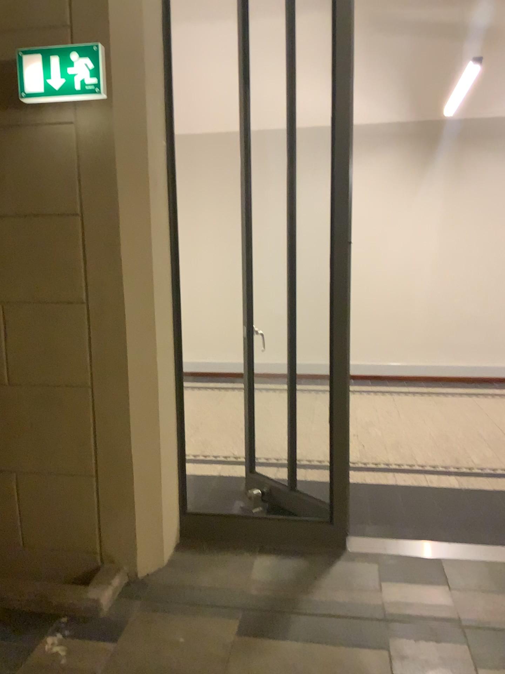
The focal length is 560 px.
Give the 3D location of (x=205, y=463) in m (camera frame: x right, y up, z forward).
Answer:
(-0.33, -0.96, 4.03)

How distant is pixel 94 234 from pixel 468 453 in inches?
124

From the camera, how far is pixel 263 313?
3.49 meters

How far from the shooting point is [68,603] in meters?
2.38

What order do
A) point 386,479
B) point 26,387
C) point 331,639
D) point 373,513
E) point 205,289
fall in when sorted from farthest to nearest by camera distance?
point 386,479
point 373,513
point 205,289
point 26,387
point 331,639

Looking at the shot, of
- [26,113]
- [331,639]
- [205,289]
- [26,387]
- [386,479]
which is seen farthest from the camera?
[386,479]

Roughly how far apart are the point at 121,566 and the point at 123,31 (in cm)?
242

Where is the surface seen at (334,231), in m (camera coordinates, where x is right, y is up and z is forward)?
(0.39, 0.46, 2.63)

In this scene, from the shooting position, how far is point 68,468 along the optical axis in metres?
2.65

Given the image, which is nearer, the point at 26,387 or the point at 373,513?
the point at 26,387

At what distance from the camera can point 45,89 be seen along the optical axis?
232 centimetres

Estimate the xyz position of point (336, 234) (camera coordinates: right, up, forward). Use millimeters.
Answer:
(401, 448, 2631)

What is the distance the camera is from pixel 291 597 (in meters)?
2.46

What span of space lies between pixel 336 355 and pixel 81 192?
1.41 metres

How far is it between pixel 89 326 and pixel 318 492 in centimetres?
175

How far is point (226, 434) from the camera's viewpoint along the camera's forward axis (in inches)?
168

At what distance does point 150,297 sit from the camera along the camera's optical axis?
259 cm

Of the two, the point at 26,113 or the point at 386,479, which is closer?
the point at 26,113

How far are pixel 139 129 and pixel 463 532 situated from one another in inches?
103

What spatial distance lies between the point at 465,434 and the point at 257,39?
11.0ft

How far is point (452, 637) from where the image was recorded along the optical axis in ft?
7.19

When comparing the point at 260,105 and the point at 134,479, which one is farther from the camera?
the point at 260,105

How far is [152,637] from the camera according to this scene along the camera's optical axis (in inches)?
87.2
